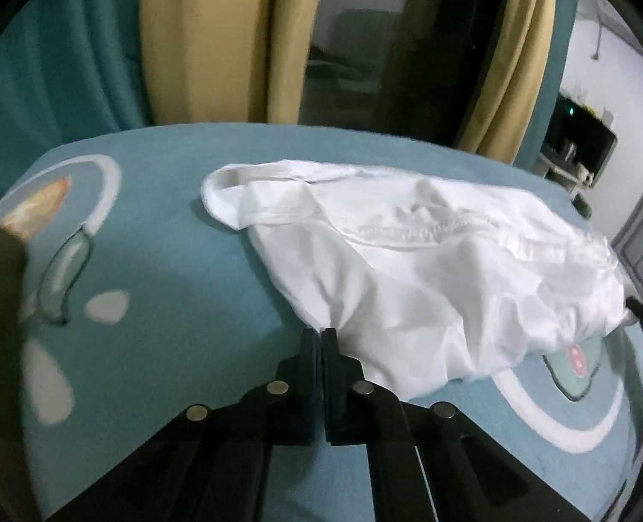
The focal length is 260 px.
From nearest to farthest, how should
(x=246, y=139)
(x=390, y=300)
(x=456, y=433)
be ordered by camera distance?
(x=456, y=433), (x=390, y=300), (x=246, y=139)

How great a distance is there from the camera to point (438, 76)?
712 mm

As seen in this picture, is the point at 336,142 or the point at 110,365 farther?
the point at 336,142

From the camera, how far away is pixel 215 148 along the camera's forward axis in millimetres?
267

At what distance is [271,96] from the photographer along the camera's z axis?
13.62 inches

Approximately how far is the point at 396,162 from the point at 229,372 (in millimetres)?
295

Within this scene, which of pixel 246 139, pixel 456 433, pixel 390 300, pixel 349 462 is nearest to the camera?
pixel 456 433

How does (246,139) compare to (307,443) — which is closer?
(307,443)

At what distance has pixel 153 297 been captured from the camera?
0.452 ft

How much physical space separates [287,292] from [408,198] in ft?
0.425

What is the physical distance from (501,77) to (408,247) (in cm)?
84.8

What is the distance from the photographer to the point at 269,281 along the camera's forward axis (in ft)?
0.530

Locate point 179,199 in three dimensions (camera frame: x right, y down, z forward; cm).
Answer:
(-12.2, -5.4, 20.0)

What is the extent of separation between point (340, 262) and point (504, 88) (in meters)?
0.886

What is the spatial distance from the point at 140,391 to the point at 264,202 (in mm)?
148

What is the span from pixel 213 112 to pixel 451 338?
17.68 inches

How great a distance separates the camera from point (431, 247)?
180 mm

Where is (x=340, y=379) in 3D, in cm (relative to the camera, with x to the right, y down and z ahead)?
(0.6, 4.1, 8.3)

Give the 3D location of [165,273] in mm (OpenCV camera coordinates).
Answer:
(-102, 8, 151)

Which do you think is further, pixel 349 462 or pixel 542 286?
pixel 542 286

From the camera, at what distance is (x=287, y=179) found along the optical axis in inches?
7.72

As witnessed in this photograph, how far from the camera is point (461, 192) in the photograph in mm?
219

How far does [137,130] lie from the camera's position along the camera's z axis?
0.290 m
